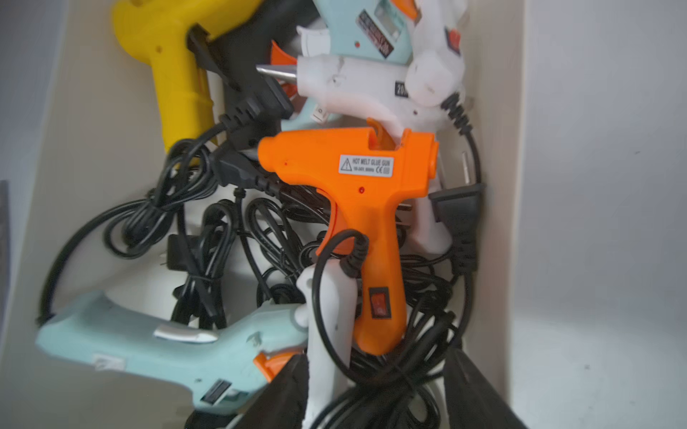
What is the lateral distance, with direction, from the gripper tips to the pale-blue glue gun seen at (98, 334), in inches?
left 6 in
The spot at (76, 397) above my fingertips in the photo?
no
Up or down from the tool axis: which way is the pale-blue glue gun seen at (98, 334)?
down
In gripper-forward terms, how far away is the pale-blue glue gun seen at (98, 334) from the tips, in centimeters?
~3 cm
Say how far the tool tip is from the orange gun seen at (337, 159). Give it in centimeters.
~8 cm
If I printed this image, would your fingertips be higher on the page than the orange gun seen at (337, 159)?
no
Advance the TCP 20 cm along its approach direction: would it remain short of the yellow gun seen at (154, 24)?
no
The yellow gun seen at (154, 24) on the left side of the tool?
yes
